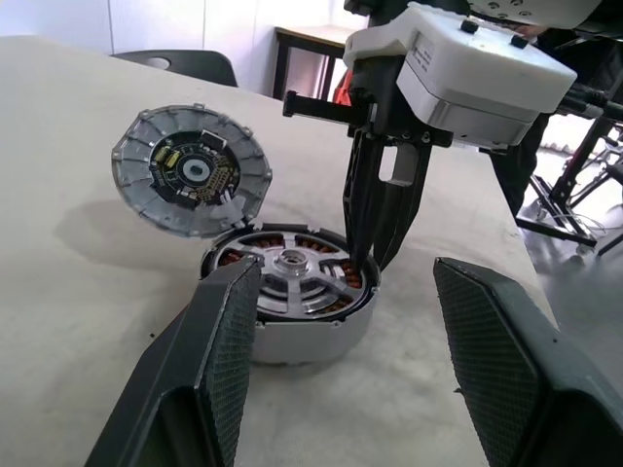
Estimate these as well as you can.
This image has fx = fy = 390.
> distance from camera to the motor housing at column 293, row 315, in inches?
6.7
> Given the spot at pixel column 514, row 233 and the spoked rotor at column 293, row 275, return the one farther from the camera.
spot at pixel column 514, row 233
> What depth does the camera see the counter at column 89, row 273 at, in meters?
0.205
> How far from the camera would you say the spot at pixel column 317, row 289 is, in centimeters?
18.9
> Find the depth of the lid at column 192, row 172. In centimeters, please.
20.4
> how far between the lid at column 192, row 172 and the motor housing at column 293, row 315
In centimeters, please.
9.5
